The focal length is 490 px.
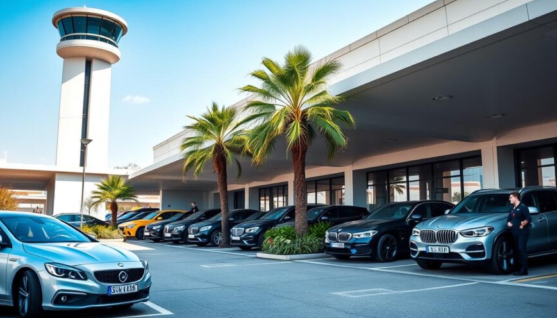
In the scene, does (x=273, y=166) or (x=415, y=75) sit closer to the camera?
(x=415, y=75)

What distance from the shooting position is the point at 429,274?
34.2 ft

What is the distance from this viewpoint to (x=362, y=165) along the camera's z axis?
2610 centimetres

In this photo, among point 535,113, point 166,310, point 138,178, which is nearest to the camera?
point 166,310

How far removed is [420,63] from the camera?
10.9m

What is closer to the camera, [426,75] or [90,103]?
[426,75]

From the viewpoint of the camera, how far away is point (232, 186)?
4271cm

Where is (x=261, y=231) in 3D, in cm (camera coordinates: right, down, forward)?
(-62, 268, 1799)

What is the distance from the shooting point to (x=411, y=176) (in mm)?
24661

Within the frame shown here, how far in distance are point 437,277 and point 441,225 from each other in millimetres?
1053

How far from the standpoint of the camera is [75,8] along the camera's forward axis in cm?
4133

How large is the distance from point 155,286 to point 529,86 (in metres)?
10.8

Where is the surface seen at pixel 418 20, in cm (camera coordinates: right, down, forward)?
(348, -346, 1229)

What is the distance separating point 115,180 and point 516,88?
23767 mm

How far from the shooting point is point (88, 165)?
40.5 meters

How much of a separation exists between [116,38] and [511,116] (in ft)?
120

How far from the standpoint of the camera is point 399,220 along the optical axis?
13.4 m

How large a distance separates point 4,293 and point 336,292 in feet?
16.2

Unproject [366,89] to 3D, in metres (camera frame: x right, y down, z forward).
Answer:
(2.35, -1.86, 13.18)

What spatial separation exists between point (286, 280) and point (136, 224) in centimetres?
1929

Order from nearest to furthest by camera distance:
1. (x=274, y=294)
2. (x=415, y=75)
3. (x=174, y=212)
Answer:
(x=274, y=294) → (x=415, y=75) → (x=174, y=212)

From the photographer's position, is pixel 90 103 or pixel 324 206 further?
pixel 90 103

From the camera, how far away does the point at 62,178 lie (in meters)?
31.9
